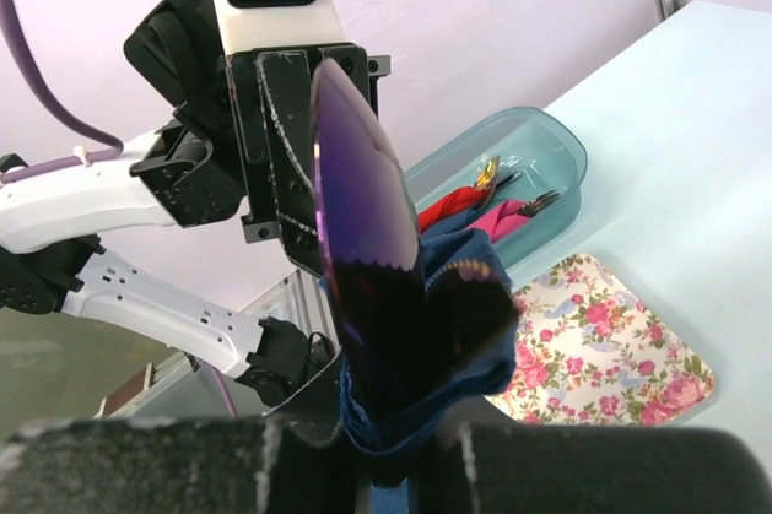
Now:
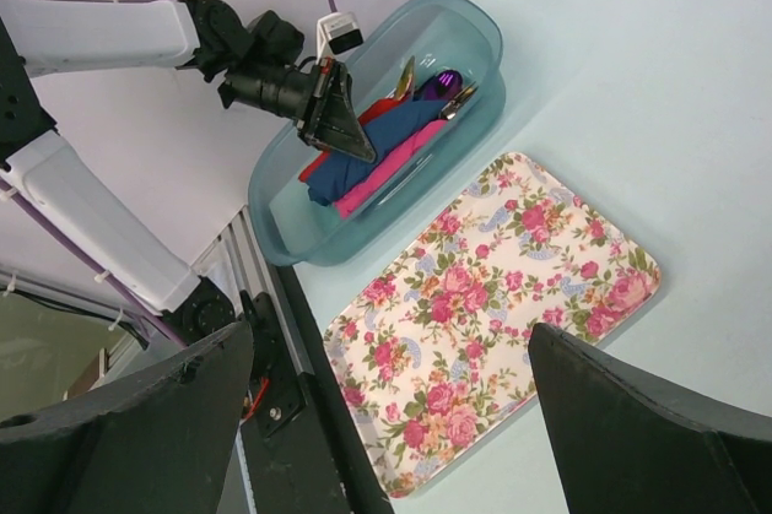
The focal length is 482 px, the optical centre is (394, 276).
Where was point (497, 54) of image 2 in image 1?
[581, 172]
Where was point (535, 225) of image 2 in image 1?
[598, 320]
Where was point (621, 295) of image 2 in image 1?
[675, 394]
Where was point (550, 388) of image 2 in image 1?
on the gripper
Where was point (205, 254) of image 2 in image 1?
[270, 293]
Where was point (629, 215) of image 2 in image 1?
[686, 325]
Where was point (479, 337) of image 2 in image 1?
[536, 411]
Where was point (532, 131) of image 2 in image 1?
[601, 238]
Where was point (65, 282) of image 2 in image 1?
hidden
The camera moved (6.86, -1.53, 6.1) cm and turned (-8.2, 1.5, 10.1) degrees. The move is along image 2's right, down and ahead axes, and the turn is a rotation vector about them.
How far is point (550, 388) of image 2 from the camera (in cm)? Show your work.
Same point in image 1: it moves with the camera, so can't triangulate
Estimated depth ~ 13.4 cm
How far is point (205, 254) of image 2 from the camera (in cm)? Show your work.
Same point in image 1: (270, 293)
Lens distortion: small
Corrected for the turn = (270, 293) rotated by (8.2, -1.5, -10.1) degrees = (255, 247)
Disparity in x = 255 - 205 = 50 px
Pixels from centre = 255 - 394 = -139 px
Depth = (focal length * move right - pixels from centre * move ahead) / disparity = (482 * 6.86 - (-139) * 6.1) / 50 = (3306.52 - (-847.9)) / 50 = 4154.42 / 50 = 83.1 cm
